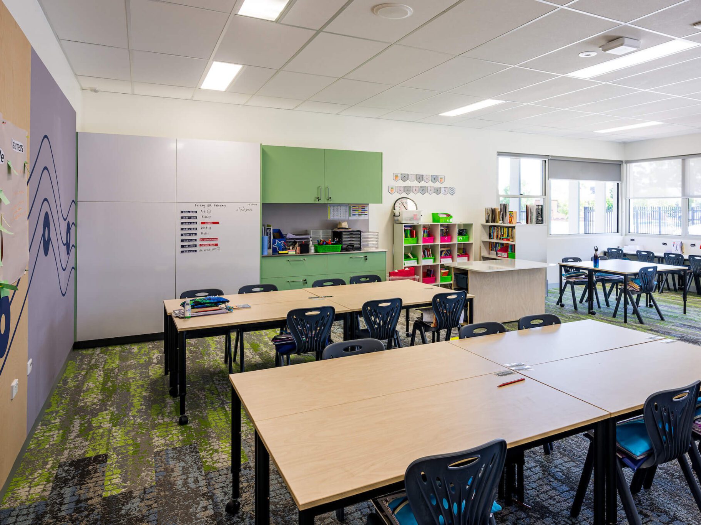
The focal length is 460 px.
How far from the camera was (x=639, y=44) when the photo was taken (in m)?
4.03

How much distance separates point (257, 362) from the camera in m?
4.81

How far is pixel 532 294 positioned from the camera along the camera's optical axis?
6.48m

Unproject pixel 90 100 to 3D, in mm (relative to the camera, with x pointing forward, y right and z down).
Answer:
(5672, -3195, -1993)

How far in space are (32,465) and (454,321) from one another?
338cm

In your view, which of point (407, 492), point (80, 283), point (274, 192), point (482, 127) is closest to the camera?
point (407, 492)

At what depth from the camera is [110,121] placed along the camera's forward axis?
18.9 ft

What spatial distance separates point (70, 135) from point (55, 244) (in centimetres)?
136

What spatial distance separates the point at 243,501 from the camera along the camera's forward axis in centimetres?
247

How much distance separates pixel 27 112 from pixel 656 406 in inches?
151

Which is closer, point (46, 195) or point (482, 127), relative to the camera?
point (46, 195)

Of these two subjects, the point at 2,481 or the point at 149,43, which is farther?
the point at 149,43

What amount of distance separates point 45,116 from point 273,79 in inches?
95.9

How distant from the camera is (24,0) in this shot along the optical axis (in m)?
3.03

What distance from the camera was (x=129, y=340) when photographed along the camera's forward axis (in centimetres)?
551

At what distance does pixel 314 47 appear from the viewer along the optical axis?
4181 mm

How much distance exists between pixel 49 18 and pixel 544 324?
4.60m

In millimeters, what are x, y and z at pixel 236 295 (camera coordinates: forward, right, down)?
(4395, -1093, 318)

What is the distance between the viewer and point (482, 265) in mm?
6372

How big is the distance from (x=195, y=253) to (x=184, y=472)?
3423mm

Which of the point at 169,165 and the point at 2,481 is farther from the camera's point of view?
the point at 169,165

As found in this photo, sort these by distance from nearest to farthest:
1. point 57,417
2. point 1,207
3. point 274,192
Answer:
1. point 1,207
2. point 57,417
3. point 274,192

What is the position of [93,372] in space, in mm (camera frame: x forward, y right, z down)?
(4494, -2502, 1076)
